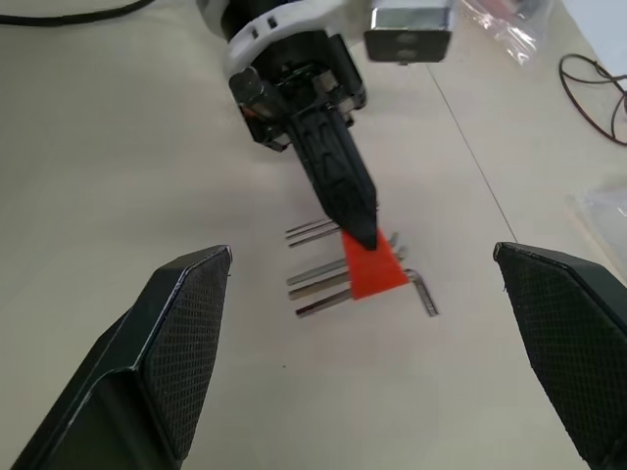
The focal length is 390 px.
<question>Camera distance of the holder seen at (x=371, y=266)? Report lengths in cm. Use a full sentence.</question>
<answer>The holder seen at (x=371, y=266) appears at a camera distance of 19.2 centimetres.</answer>
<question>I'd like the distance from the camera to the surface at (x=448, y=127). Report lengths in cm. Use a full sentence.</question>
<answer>The camera sees the surface at (x=448, y=127) at a depth of 37.1 centimetres.</answer>
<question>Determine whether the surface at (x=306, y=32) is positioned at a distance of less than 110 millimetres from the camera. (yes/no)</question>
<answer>No.</answer>
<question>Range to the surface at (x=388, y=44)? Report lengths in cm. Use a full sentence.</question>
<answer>The range from the camera to the surface at (x=388, y=44) is 17.9 centimetres.</answer>
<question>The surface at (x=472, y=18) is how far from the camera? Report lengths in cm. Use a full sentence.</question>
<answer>In camera coordinates, the surface at (x=472, y=18) has a depth of 47.1 centimetres.</answer>
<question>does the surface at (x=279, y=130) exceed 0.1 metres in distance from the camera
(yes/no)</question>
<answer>Yes.</answer>
